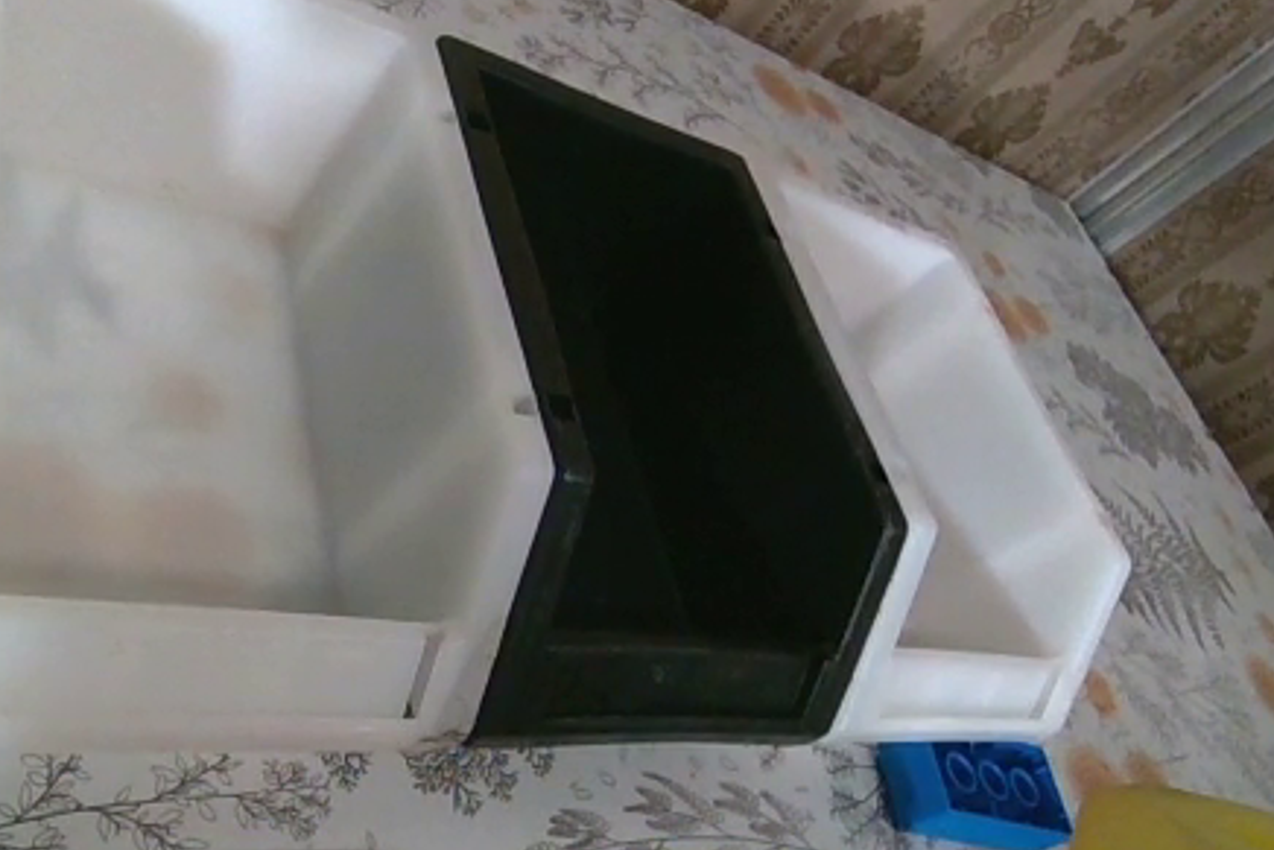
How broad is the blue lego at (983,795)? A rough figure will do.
31 mm.
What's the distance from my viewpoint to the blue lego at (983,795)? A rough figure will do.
358 mm.
